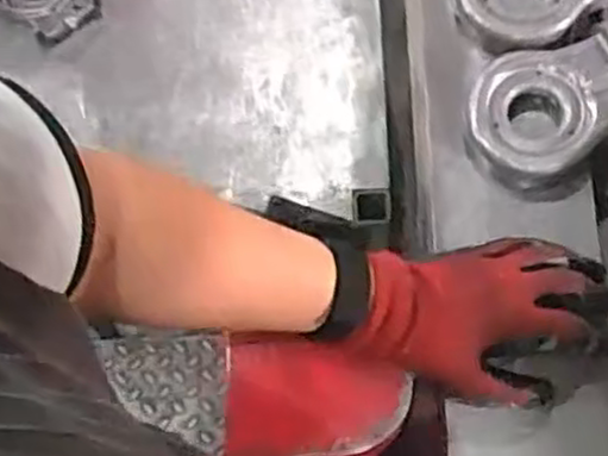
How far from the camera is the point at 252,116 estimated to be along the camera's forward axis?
1087 mm

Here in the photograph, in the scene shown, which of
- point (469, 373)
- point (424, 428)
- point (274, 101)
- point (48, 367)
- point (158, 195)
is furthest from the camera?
point (274, 101)

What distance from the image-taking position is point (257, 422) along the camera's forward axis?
21.56 inches

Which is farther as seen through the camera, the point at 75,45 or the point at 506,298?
the point at 75,45

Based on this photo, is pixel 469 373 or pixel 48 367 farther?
pixel 469 373

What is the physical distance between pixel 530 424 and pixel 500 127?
211 mm

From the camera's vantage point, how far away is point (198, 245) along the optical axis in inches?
18.14

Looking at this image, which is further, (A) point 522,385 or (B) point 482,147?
(B) point 482,147

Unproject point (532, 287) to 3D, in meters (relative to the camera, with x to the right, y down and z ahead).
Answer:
(0.146, 0.038, 0.551)

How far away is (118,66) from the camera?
44.40 inches

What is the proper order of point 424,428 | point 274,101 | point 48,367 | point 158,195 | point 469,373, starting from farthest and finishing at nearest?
point 274,101 → point 424,428 → point 469,373 → point 158,195 → point 48,367

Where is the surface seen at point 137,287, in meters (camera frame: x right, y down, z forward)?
(-0.082, 0.030, 0.443)

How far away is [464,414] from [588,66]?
10.57 inches

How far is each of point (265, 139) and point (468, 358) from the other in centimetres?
59.0

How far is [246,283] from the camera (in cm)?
46.4

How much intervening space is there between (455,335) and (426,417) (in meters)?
0.097

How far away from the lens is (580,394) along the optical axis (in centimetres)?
55.8

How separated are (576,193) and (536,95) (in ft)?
0.263

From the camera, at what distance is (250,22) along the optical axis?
1.121 meters

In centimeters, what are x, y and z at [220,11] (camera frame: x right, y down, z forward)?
(-10.4, -27.5, 115.1)

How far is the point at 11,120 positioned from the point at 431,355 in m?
0.293

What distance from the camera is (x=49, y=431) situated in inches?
10.76

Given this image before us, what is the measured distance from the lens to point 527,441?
55.7 cm
